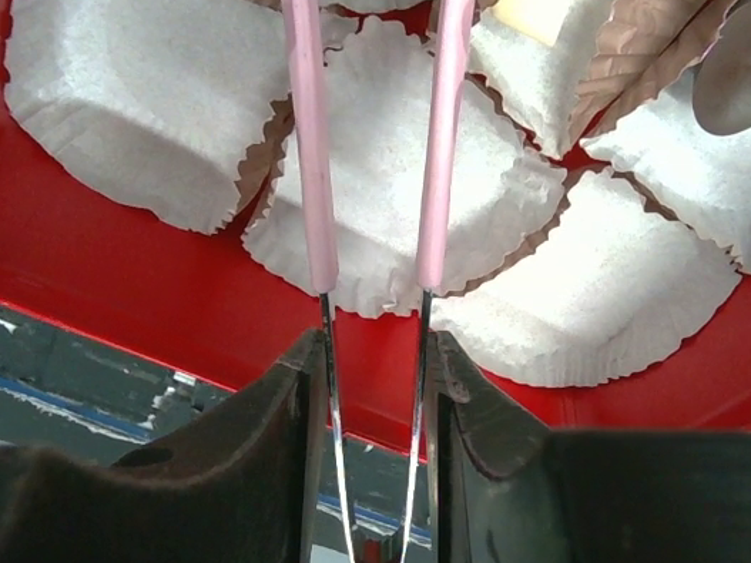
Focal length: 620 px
Tell me whether the red box at pixel (x=16, y=250) is left or right of the end effector. I'd say left.
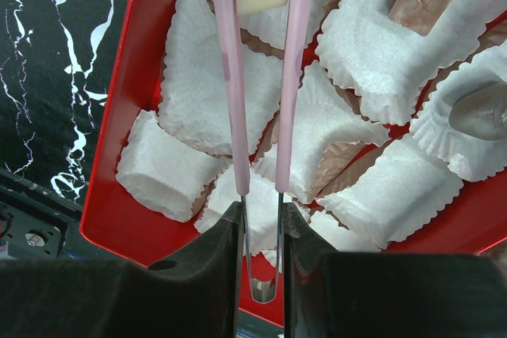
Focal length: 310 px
Tell me whether the red box at pixel (x=124, y=120) is left or right of the end effector. I'd say left.
